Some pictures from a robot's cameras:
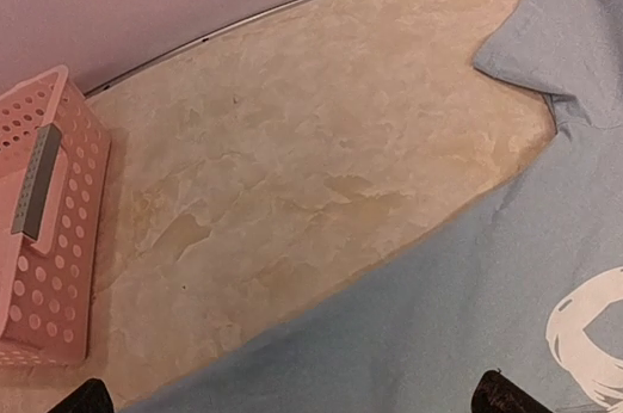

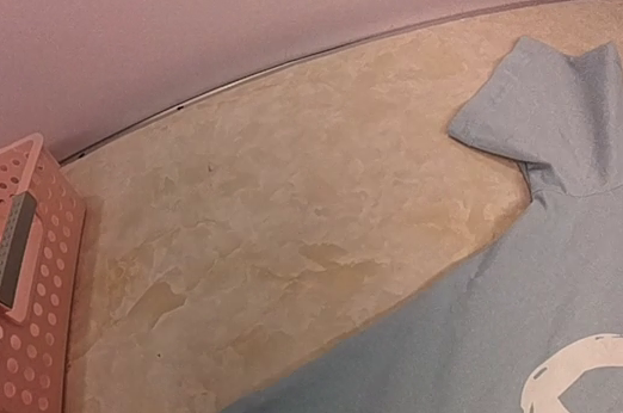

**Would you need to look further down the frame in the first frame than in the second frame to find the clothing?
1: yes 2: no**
2

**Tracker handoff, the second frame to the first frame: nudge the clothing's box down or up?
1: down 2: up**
2

